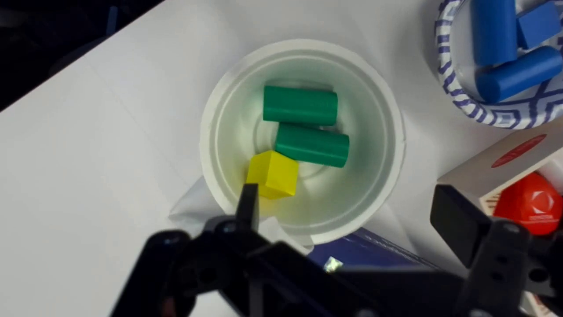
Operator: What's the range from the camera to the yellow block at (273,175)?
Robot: Around 25.6 centimeters.
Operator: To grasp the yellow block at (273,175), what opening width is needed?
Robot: Around 4.3 centimeters.
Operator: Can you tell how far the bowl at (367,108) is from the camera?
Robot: Around 26.6 centimeters.
